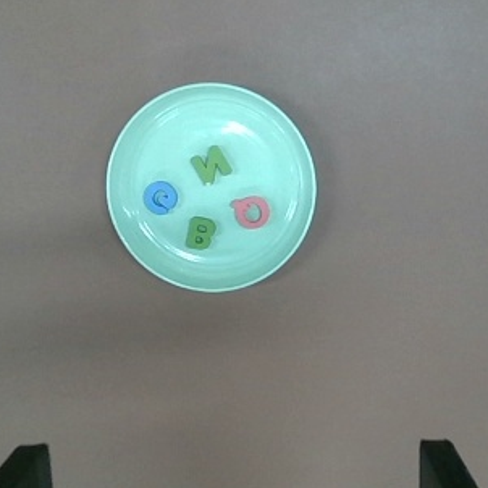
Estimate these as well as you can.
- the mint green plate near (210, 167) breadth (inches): 7.8
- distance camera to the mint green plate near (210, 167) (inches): 24.0
